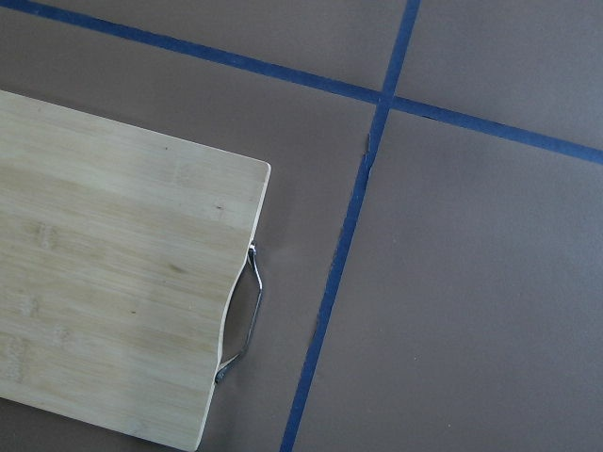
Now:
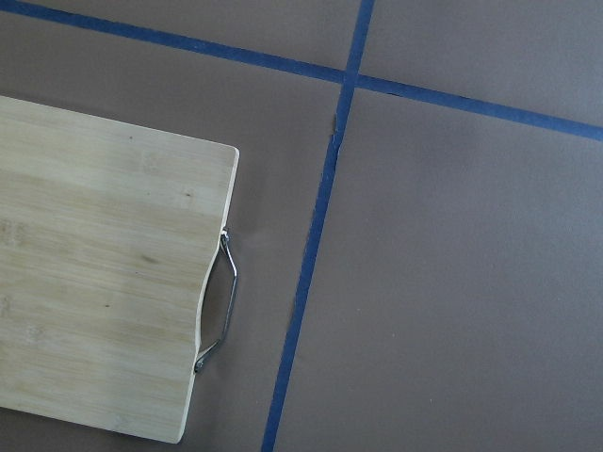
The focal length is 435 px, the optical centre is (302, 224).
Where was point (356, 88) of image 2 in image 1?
[391, 110]
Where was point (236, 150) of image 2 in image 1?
[269, 165]
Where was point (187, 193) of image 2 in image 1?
[218, 206]
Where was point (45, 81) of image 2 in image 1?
[86, 88]
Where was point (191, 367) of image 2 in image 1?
[212, 378]
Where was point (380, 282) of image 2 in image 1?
[404, 304]
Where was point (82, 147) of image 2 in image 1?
[118, 155]
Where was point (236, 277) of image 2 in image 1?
[261, 291]
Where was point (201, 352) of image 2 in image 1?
[222, 363]
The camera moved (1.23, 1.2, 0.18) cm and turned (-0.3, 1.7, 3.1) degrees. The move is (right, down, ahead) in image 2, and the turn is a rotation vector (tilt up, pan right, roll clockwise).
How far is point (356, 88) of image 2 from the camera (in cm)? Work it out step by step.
Match in image 1: (391, 110)
Lens distortion: small
Corrected for the turn = (391, 110) rotated by (0.3, -1.7, -3.1) degrees = (371, 104)
Parallax in y = 104 - 88 = 16 px
Pixels from centre = 104 - 224 = -120 px
Depth = (focal length * move down - pixels from centre * move ahead) / parallax = (435 * 1.2 - (-120) * 0.18) / 16 = (522 - (-21.6)) / 16 = 543.6 / 16 = 34.0 cm
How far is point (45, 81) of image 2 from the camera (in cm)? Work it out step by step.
Match in image 1: (86, 88)
Lens distortion: small
Corrected for the turn = (86, 88) rotated by (0.3, -1.7, -3.1) degrees = (62, 96)
Parallax in x = 62 - 45 = 17 px
Pixels from centre = 62 - 302 = -240 px
Depth = (focal length * move right - pixels from centre * move ahead) / parallax = (435 * 1.23 - (-240) * 0.18) / 17 = (535.05 - (-43.2)) / 17 = 578.25 / 17 = 34.0 cm
